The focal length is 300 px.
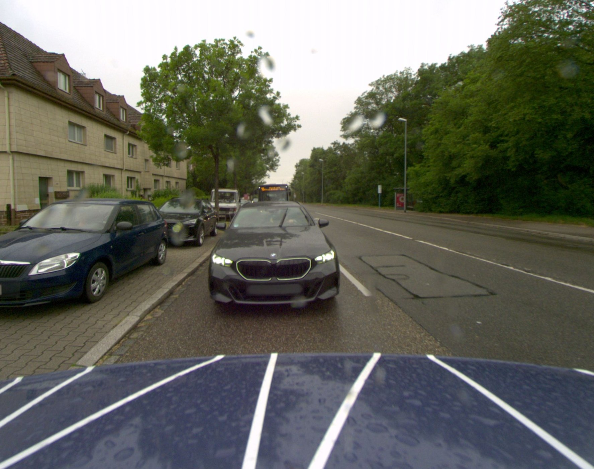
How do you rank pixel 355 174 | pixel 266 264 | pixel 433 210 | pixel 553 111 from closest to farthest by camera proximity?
pixel 266 264
pixel 553 111
pixel 433 210
pixel 355 174

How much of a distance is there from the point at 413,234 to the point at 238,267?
1108 cm

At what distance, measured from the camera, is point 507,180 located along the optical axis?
24.0 meters

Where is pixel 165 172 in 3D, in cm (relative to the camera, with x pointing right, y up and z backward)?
(-1401, 648, -3055)

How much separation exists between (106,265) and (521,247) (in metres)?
11.5

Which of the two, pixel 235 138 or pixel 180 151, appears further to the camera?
pixel 235 138

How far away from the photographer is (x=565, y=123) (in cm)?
1431

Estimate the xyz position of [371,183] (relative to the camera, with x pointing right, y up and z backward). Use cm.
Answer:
(1160, 830, -4862)

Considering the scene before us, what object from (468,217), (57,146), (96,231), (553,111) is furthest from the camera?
(468,217)

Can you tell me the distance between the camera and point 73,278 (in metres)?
3.76

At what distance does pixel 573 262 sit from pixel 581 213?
1552 cm

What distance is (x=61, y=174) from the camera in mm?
14773

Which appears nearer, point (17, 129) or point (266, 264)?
point (266, 264)

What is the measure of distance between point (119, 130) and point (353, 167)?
46.5 metres

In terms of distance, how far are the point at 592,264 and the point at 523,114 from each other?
984 centimetres

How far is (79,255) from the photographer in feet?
13.0

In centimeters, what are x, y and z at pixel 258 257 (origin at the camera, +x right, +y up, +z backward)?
(-54, -30, -414)

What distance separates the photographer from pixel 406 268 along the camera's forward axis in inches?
285

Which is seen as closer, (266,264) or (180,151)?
(266,264)

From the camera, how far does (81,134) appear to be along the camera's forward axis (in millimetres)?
16336

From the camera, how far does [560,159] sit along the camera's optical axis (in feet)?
59.5

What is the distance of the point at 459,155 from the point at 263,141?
18801 mm

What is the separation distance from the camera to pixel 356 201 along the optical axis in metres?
60.0
